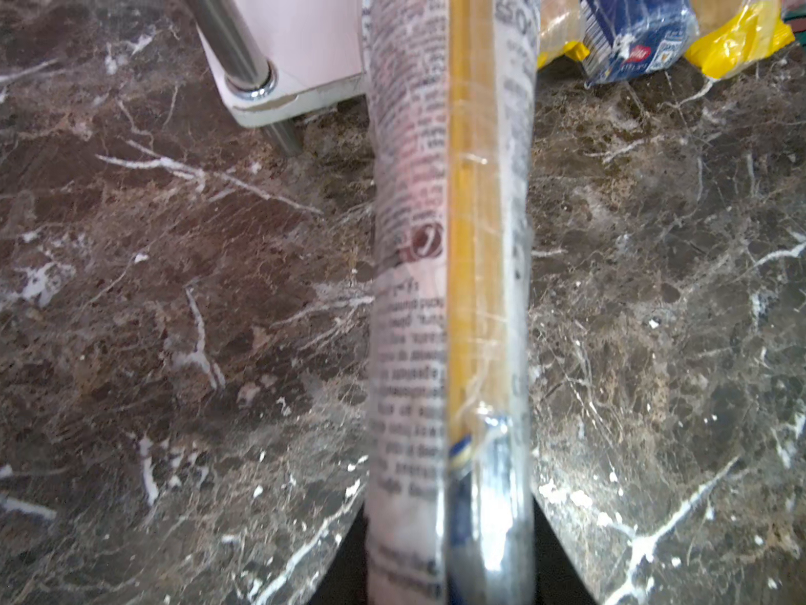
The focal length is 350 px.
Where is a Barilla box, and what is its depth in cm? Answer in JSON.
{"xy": [638, 33], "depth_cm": 21.5}
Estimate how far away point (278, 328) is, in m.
0.247
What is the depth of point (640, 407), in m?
0.263
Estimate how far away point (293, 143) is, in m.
0.267
